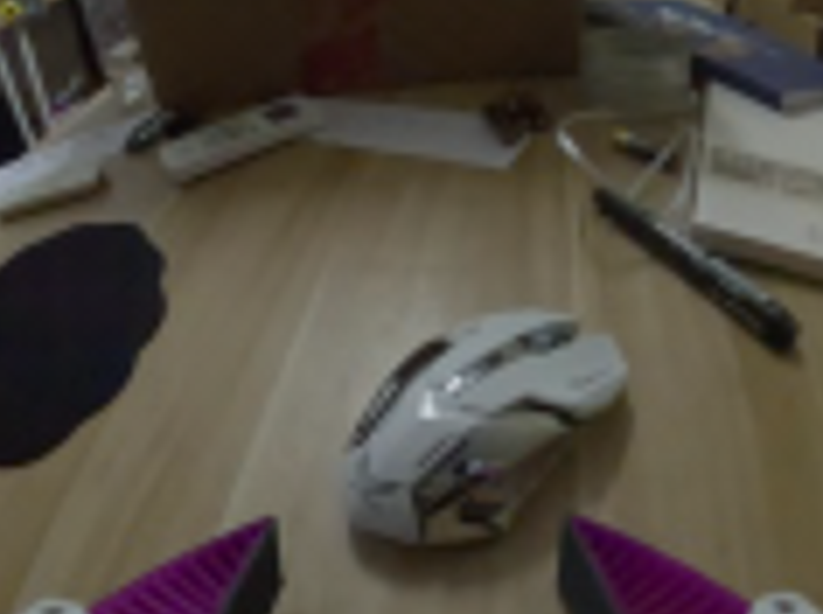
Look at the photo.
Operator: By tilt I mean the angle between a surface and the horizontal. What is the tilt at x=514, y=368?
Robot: around 13°
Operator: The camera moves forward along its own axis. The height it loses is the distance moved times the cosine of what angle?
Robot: around 48°
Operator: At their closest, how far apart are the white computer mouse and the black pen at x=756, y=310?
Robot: around 7.7 cm
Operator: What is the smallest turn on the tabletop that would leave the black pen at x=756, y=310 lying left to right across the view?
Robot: around 62°
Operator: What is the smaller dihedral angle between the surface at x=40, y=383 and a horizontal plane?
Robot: around 0°
